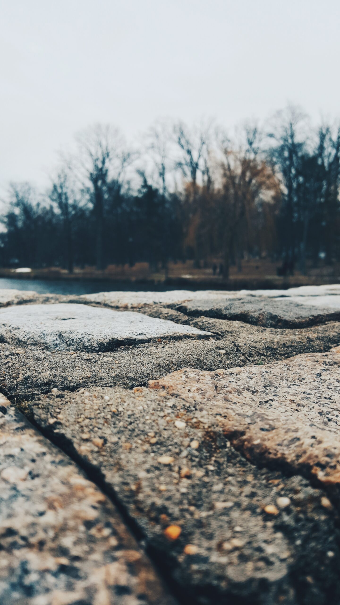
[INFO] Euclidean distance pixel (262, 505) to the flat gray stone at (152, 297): 52.3 cm.
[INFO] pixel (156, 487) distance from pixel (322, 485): 12.7 cm.
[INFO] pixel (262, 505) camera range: 31.6 cm.
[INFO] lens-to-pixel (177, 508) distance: 31.2 cm.
